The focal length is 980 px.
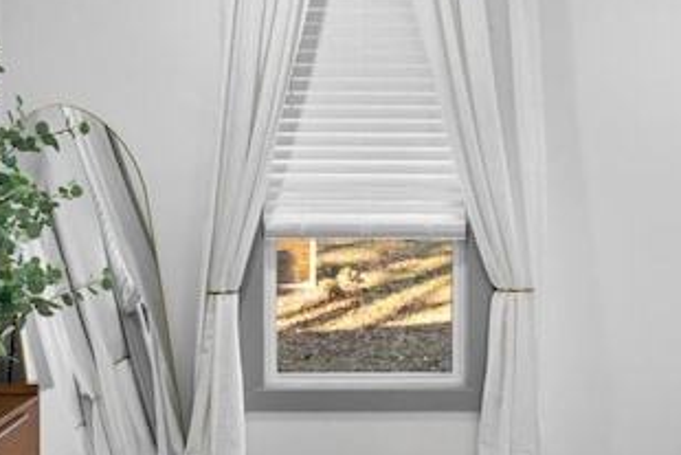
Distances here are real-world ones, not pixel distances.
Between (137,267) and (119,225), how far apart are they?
0.18 meters

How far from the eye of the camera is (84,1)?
4.06 metres

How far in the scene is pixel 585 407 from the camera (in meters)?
4.13

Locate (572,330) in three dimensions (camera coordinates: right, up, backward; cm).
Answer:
(98, -44, -413)

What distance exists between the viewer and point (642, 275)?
13.6ft

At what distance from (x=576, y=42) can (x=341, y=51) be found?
98 cm

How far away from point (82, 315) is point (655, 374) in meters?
2.38

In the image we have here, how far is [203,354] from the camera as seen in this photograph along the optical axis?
3937 mm

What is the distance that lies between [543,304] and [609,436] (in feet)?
2.07

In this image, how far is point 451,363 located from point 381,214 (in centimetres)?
73

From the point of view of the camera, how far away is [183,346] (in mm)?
4072

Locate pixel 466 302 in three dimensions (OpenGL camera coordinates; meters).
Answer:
(0.54, -0.32, -4.15)

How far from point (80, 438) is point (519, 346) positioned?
1769 millimetres

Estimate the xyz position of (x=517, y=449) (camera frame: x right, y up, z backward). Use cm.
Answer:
(73, -91, -400)

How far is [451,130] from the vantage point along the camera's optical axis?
13.1 feet

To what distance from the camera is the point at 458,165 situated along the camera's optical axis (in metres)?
4.01

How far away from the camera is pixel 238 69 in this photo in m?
3.97

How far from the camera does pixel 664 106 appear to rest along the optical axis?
4144mm
